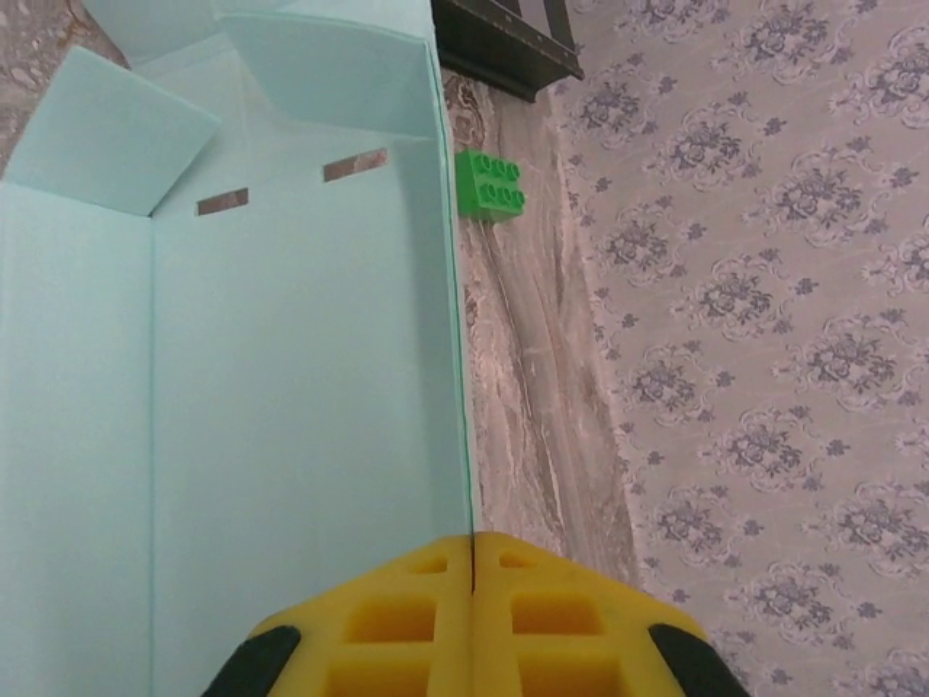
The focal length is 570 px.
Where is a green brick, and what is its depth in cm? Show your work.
Location: (489, 183)
Opposite edges: (488, 155), (492, 221)
Span in pixels = √((492 - 488)² + (221 - 155)²) = 66 px
Actual span ≈ 3.7 cm
Distance from the camera = focal length · actual span / span in pixels = 570 · 3.7 / 66 = 32.0 cm
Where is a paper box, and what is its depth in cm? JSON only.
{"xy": [291, 376], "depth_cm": 14.6}
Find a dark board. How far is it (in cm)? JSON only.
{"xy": [508, 42], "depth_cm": 32.3}
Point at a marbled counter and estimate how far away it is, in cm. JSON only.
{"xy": [530, 392], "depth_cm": 35.1}
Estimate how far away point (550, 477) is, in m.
0.354
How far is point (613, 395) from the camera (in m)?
0.480
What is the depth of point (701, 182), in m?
0.425
